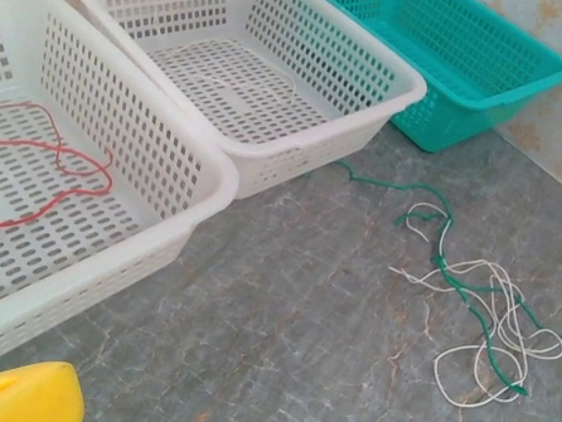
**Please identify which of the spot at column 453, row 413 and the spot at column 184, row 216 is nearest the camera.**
The spot at column 184, row 216 is closest.

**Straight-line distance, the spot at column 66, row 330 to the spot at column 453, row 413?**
That's roughly 12.0 in.

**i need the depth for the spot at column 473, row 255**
Around 20.0 in.

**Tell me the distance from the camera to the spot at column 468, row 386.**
About 15.9 in from the camera.

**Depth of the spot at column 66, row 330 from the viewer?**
Around 14.9 in.

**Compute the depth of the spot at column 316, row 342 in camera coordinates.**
The camera is 16.1 in from the spot at column 316, row 342.

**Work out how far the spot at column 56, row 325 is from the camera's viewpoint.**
I'd estimate 15.0 in.

